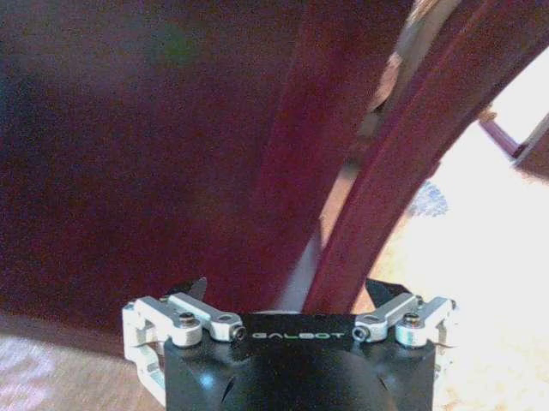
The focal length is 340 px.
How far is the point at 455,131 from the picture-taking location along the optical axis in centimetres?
33.2

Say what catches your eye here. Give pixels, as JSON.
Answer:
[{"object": "dark curved leg", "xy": [388, 180]}]

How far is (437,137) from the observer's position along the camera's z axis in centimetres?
34.0
